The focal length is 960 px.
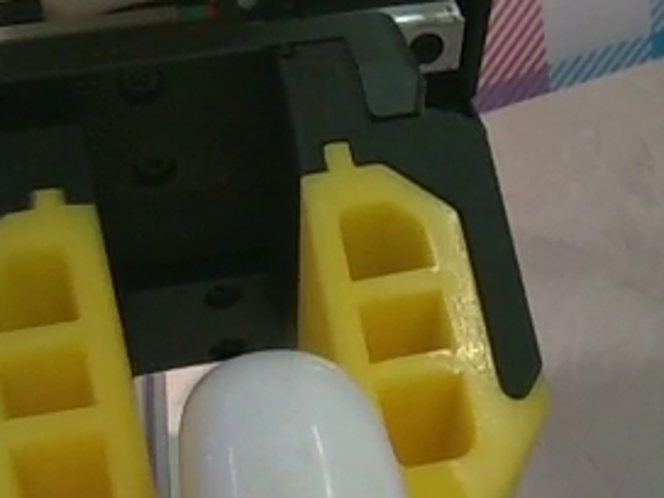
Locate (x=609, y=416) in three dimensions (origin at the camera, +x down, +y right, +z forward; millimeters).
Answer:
(90, 148, 511)

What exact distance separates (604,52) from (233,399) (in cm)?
79.1

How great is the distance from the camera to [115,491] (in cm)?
10.4

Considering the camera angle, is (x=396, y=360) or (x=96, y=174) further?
(x=96, y=174)

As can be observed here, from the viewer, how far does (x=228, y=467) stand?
0.265ft

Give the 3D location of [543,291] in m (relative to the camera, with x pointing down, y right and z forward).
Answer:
(0.027, 0.130, 0.595)

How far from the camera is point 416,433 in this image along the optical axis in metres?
0.116

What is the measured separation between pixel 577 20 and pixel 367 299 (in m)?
0.731

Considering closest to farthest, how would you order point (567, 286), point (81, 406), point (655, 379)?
point (81, 406), point (655, 379), point (567, 286)

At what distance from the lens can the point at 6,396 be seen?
10.8 centimetres

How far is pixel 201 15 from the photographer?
14.4cm

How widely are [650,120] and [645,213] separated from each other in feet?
0.337

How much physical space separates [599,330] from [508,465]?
0.470 meters

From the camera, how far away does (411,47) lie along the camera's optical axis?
0.505 ft

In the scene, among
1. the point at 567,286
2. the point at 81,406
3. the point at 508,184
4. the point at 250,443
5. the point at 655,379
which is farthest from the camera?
the point at 508,184

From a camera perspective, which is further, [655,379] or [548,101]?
[548,101]

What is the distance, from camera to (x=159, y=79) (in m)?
0.135

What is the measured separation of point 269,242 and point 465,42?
4.4 cm

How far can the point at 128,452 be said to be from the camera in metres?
0.106

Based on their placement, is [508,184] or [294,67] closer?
[294,67]

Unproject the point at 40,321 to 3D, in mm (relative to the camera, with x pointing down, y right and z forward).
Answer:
(9, -36, 117)

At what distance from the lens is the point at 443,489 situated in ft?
0.352
